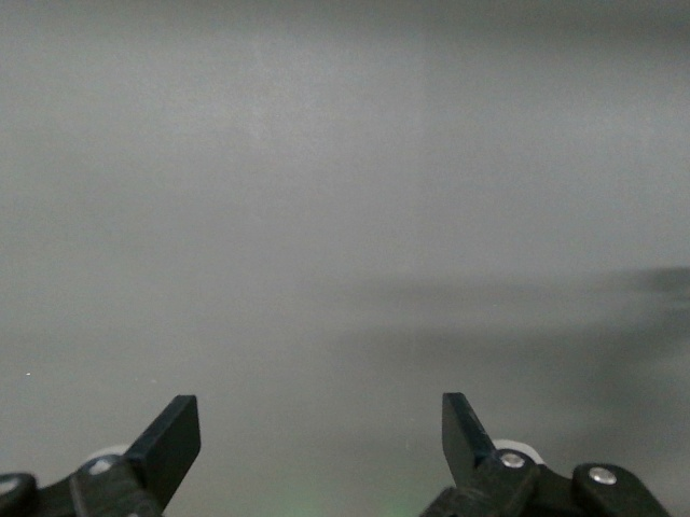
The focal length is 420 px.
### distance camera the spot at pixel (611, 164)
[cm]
53 centimeters from the camera.

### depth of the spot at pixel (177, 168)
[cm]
Somewhere near 55 centimeters.

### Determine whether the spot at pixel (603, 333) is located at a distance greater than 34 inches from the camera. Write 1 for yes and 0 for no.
0

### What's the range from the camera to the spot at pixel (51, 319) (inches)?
Estimated at 23 inches.

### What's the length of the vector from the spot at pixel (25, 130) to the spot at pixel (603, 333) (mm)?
It comes to 827 millimeters.

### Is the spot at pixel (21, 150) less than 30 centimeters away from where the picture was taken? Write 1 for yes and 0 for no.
0

